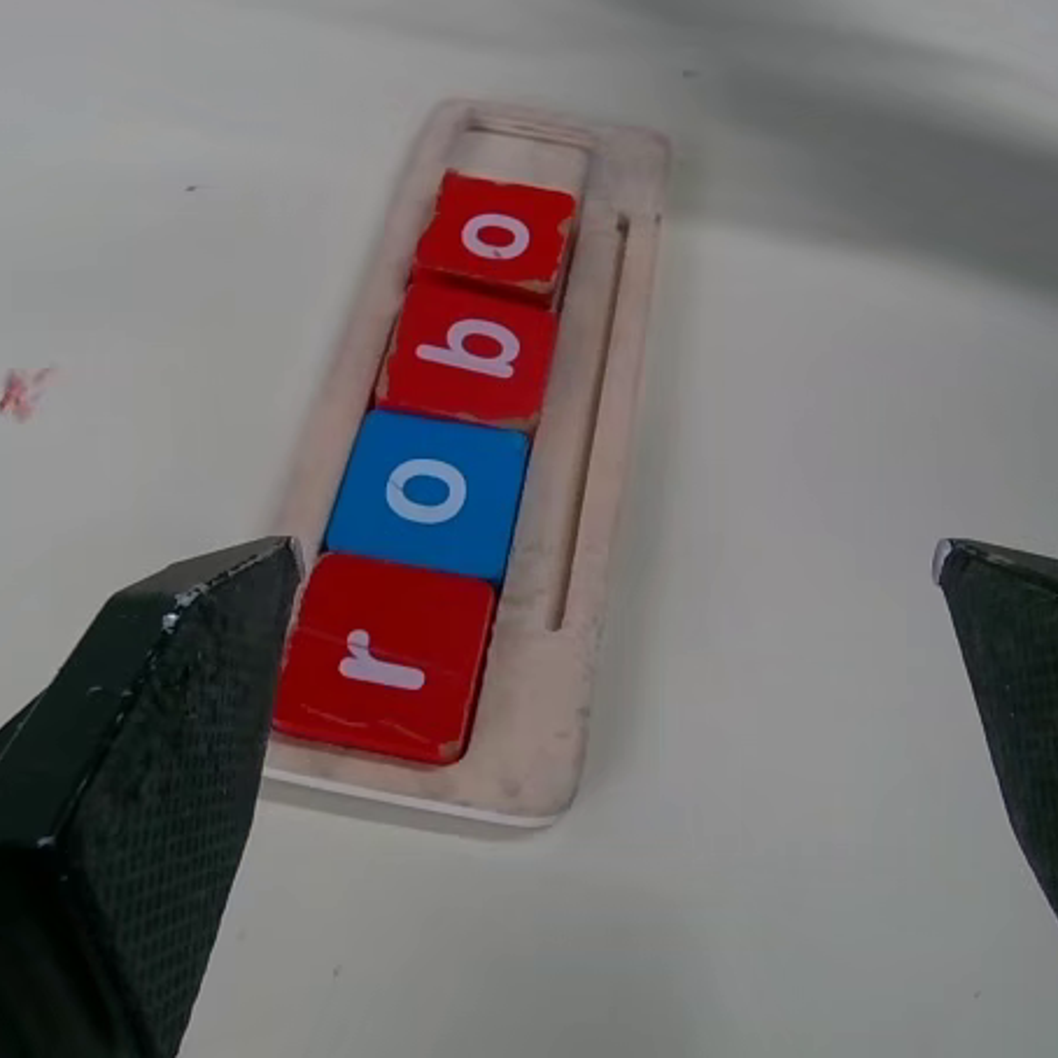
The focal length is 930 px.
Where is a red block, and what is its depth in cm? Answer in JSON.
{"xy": [385, 649], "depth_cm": 14.9}
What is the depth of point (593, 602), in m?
0.16
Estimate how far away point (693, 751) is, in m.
0.15
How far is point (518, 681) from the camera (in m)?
0.15
